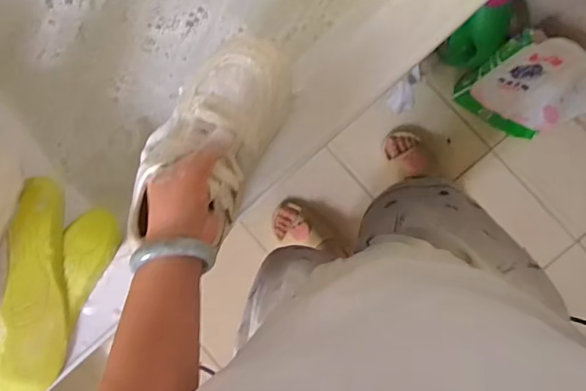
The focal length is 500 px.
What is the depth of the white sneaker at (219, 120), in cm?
48.2
